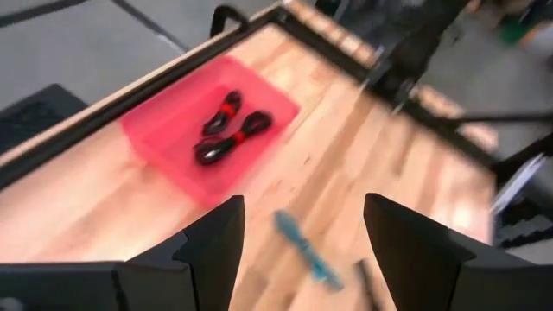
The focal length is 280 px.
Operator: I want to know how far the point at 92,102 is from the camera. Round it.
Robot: 139 centimetres.
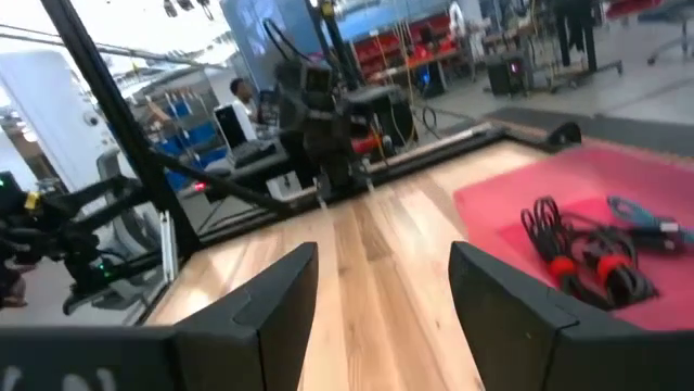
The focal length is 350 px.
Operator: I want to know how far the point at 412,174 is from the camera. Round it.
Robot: 80 centimetres.
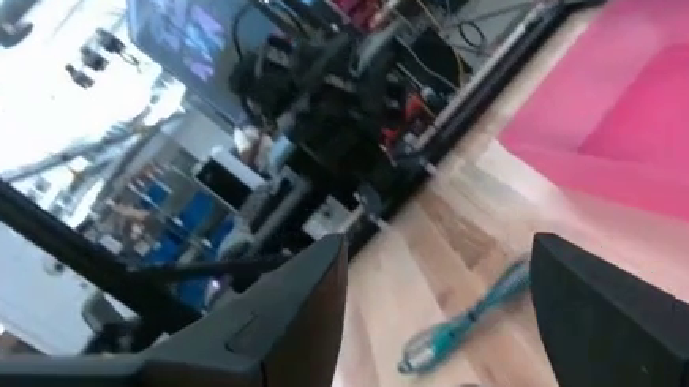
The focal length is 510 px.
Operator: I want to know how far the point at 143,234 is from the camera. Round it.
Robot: 489 centimetres.
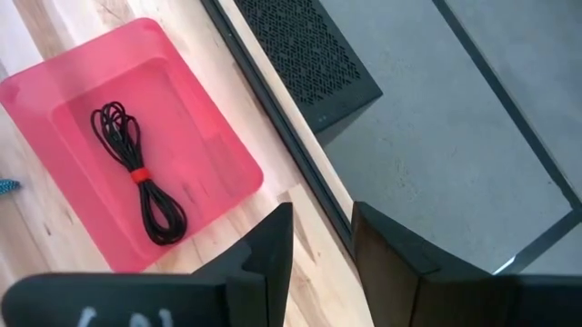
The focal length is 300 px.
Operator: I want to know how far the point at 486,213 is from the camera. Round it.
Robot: 149 centimetres.
